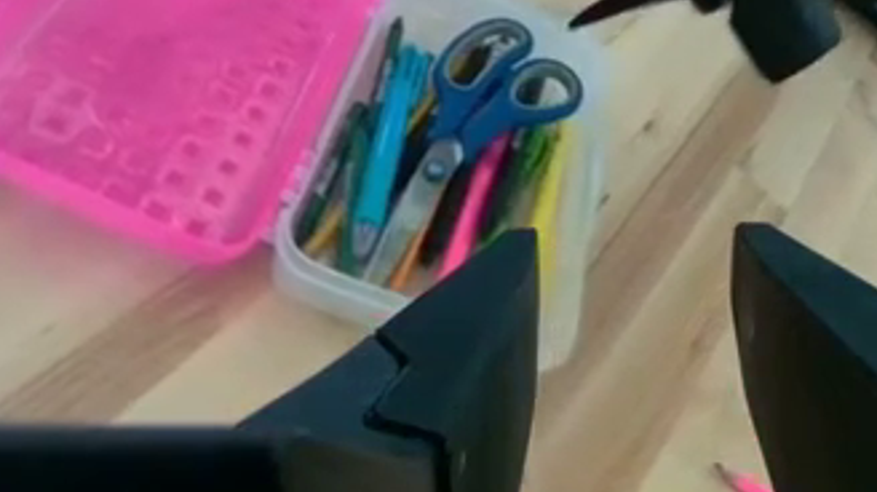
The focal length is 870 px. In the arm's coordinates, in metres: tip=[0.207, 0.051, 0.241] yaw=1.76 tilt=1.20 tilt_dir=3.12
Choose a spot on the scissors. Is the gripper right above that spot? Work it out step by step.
Scissors: at (522, 92)
Where the gripper would land: below the picture
Offset right in the picture ≈ 0.077 m
Offset up in the picture ≈ 0.276 m
Picture right, in the arm's axes = (cos(yaw), sin(yaw)) = (cos(1.76), sin(1.76)) = (-0.188, 0.982)
Picture up, in the arm's axes = (-sin(yaw), cos(yaw)) = (-0.982, -0.188)
Move = offset right × picture right + offset up × picture up = 0.077 × (-0.188, 0.982) + 0.276 × (-0.982, -0.188) = (-0.286, 0.024) m
Goal = tip + move = (0.207, 0.051) + (-0.286, 0.024) = (-0.079, 0.075) m
Length of the move = √((-0.286)² + 0.024²) = 0.287 m
Lined up (within 0.02 m)? 0.287 ≥ 0.02, so no
